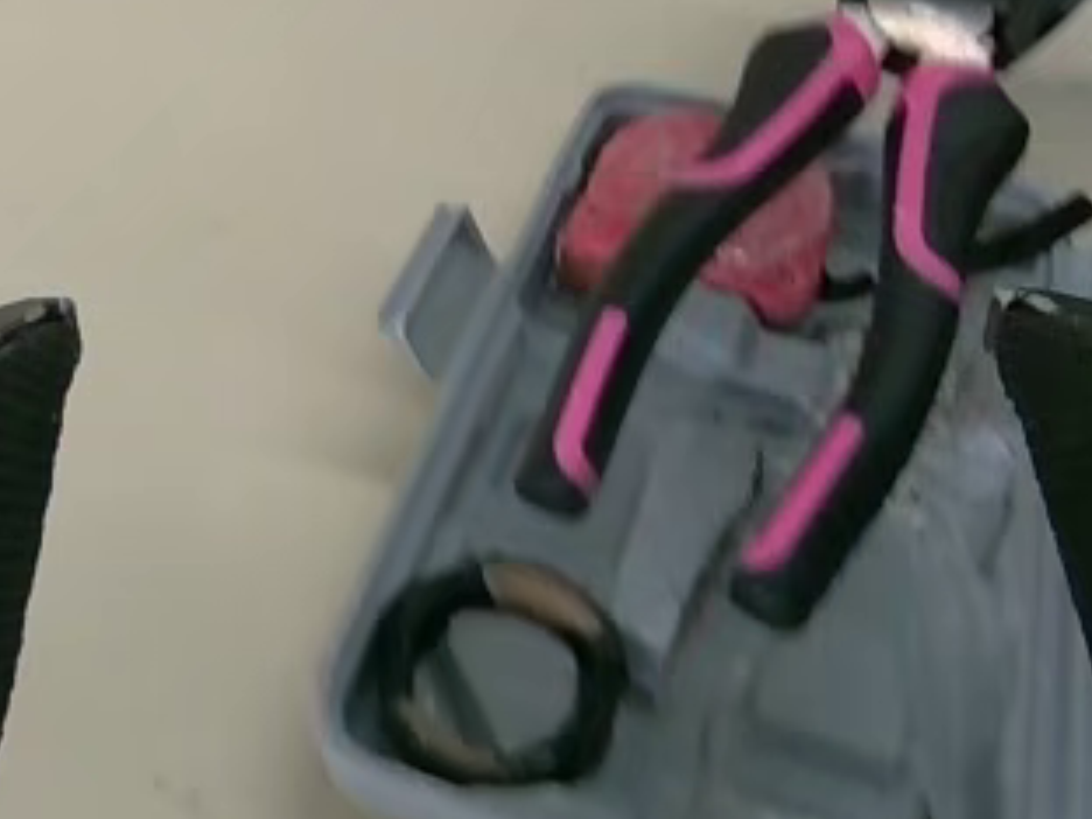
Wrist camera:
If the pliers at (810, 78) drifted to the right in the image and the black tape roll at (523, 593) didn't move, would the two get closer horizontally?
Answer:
no
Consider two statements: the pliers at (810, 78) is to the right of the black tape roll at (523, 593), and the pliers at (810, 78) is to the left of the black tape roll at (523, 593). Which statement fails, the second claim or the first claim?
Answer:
the second claim
